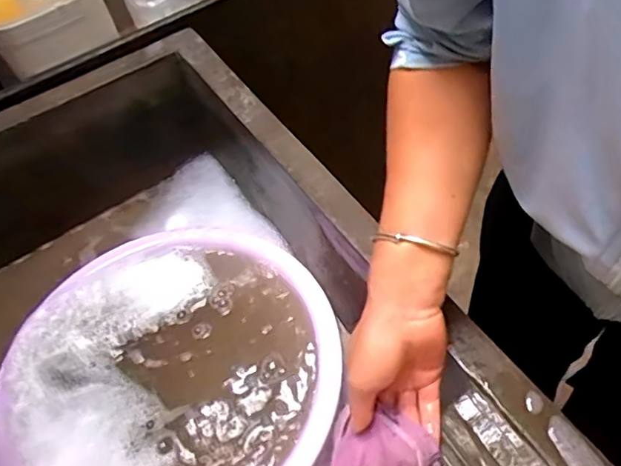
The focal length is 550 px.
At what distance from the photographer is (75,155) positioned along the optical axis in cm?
75.7

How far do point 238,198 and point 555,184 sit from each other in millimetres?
585

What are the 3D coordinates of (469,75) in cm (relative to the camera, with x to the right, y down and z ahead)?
(10.7, -10.6, 35.9)

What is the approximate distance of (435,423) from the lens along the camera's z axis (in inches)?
17.69

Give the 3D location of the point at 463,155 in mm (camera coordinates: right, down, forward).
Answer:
(108, -54, 380)

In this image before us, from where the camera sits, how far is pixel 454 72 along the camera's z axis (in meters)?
0.358

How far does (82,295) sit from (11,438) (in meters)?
0.157

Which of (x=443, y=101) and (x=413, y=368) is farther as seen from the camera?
(x=413, y=368)

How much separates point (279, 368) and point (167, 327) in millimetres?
140

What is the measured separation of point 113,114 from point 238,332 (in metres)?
0.345

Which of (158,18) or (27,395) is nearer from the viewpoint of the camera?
(27,395)

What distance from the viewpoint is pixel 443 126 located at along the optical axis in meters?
0.369

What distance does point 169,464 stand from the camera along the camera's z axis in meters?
0.544

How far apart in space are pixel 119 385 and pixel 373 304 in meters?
0.328

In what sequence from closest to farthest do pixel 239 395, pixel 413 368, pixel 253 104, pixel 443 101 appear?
pixel 443 101 < pixel 413 368 < pixel 239 395 < pixel 253 104

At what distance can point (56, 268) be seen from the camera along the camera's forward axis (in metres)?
0.826

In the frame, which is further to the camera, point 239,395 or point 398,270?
point 239,395

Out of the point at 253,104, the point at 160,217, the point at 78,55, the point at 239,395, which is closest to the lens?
the point at 239,395

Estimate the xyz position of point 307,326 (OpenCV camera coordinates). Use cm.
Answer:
(-0.2, 10.0, 60.5)

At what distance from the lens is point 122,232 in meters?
0.852

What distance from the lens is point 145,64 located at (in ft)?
2.425

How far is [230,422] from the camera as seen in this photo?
0.562 metres

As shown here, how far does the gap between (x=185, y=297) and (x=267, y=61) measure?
0.475m
